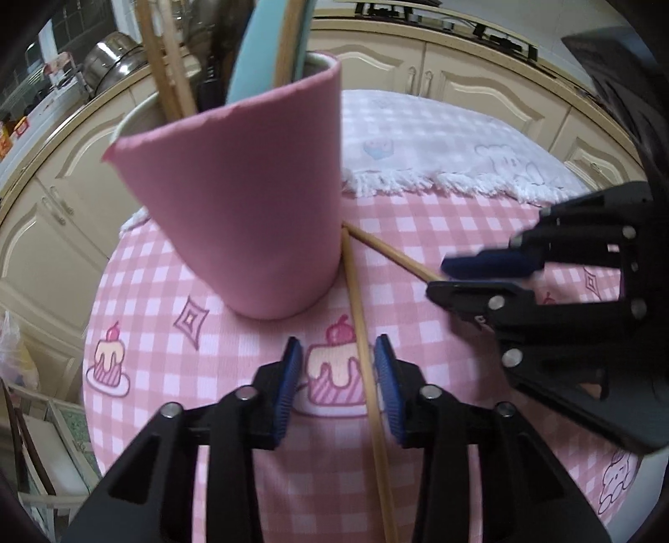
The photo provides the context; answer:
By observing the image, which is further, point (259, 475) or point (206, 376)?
point (206, 376)

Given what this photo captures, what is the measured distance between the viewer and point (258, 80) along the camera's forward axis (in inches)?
2.93

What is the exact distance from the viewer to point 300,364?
0.118m

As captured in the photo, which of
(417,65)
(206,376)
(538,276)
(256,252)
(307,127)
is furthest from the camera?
(417,65)

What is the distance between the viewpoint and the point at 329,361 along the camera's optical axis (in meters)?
0.123

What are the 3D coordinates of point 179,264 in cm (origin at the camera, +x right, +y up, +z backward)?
(-10.8, 1.1, -15.2)

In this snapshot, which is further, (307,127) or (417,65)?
(417,65)

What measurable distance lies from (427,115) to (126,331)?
349 mm

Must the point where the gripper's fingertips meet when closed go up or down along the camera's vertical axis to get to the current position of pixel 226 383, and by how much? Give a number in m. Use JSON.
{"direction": "down", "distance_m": 0.019}

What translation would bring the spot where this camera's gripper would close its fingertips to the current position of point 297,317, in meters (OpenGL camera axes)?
(-0.020, 0.015, -0.004)

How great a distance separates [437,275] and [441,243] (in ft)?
0.091

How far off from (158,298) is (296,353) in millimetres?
106

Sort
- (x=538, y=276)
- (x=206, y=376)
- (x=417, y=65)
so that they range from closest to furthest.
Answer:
(x=206, y=376) → (x=538, y=276) → (x=417, y=65)

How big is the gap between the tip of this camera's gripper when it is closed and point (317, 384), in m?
0.022

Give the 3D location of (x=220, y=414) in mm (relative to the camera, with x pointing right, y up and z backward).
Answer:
(-35, -40, -64)

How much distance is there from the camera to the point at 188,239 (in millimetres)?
73

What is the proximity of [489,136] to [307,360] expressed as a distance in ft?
0.973

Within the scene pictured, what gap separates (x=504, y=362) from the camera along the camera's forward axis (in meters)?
0.072

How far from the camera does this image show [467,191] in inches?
6.82

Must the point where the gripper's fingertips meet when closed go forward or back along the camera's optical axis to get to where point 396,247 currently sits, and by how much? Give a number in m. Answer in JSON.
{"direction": "forward", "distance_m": 0.024}

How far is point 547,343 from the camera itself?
0.223 feet

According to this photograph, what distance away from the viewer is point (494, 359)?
0.392 feet

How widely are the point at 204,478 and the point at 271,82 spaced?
0.184m

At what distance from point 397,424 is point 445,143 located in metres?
0.241

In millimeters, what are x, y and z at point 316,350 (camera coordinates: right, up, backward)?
(-10, -36, -126)

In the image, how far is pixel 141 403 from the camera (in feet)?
0.349
